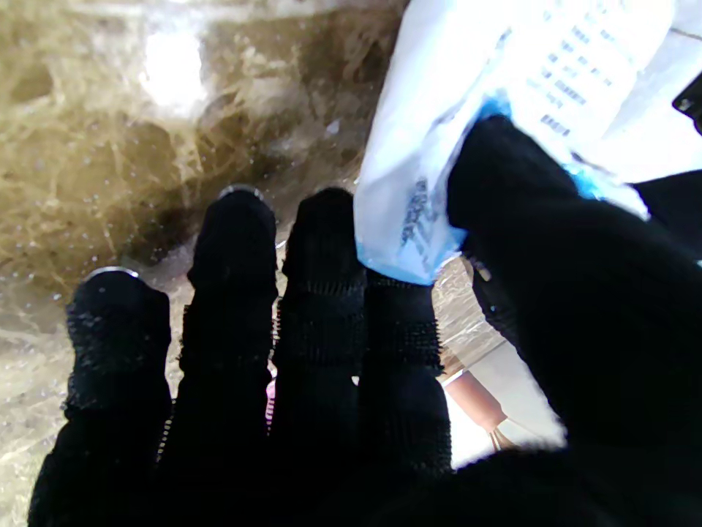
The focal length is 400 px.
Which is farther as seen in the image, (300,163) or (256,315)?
(300,163)

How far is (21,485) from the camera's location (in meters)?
0.139

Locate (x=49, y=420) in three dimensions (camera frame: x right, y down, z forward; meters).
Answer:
(-0.101, 0.053, 0.122)

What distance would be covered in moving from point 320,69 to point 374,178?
1.21 inches

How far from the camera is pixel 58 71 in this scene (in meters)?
0.061

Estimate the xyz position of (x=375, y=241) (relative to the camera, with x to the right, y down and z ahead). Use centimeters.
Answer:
(0.5, -0.5, 9.3)

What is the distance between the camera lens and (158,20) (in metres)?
0.066

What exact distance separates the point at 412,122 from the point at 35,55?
0.219ft

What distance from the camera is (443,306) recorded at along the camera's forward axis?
313mm

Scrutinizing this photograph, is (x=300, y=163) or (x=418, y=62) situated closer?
(x=418, y=62)

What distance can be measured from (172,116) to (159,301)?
4.3 cm

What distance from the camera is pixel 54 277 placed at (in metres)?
0.087

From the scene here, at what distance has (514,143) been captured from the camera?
0.082 m

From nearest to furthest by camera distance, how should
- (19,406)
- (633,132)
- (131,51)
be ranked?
(131,51) → (19,406) → (633,132)

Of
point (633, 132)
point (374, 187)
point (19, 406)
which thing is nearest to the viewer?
point (374, 187)

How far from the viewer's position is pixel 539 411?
794 mm

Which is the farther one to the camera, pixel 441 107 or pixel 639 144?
pixel 639 144

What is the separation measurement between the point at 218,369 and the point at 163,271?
3.9 centimetres

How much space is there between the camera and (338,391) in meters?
0.095

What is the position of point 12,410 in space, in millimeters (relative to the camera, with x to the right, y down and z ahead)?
(-102, 44, 108)

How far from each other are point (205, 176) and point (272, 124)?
0.068 ft

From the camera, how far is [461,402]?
0.776m

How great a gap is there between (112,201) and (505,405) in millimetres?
833
